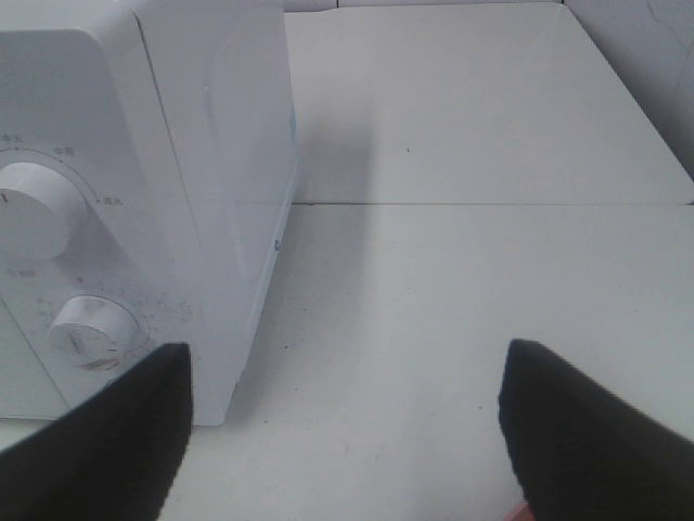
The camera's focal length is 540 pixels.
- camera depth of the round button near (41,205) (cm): 21
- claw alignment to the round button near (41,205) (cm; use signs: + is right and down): -11, -1
